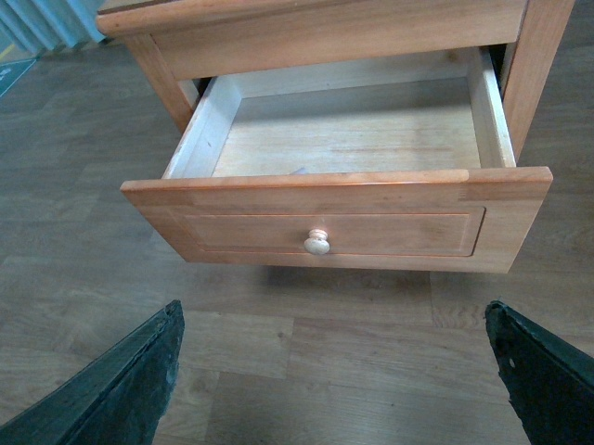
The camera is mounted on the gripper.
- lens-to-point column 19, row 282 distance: 0.90 m
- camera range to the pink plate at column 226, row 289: not in view
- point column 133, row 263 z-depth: 0.85 m
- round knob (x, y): column 318, row 243
